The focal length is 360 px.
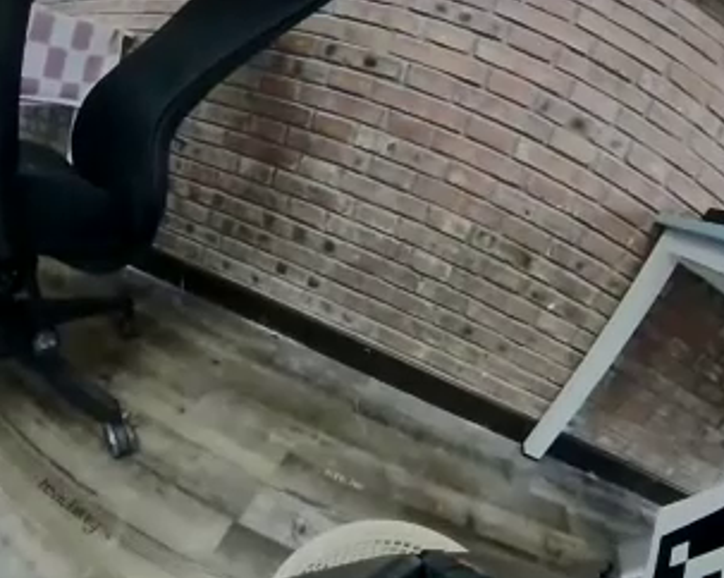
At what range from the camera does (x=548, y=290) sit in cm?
86.2

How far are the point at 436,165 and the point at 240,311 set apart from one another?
72.5 cm

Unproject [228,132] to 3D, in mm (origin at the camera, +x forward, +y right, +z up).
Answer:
(1027, -381, 452)

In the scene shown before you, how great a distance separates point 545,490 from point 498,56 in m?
1.125

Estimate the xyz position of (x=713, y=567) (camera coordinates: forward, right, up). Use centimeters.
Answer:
(5.8, 11.0, -8.2)

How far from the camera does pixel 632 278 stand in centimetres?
78.2

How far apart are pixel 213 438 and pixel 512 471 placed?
769 millimetres

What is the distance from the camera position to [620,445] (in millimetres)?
877

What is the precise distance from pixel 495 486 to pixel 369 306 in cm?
60.0

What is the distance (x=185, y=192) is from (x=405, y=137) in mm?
687

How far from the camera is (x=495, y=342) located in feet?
3.071

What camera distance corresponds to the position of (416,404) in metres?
1.011

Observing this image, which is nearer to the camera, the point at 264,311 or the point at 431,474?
the point at 431,474

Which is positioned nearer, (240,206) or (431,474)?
(431,474)

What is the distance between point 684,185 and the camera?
69.2 cm

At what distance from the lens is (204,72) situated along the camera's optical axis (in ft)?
1.813

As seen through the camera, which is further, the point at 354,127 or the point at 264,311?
the point at 264,311

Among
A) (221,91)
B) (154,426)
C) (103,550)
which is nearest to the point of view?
(103,550)

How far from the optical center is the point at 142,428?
647 mm

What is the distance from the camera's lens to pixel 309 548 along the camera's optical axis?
295mm

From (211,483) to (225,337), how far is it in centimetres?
50.0

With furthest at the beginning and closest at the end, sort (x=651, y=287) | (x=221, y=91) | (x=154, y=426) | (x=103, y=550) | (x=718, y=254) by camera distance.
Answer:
1. (x=221, y=91)
2. (x=651, y=287)
3. (x=154, y=426)
4. (x=718, y=254)
5. (x=103, y=550)

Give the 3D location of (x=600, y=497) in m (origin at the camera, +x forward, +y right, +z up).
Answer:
(0.827, 0.730, -0.617)
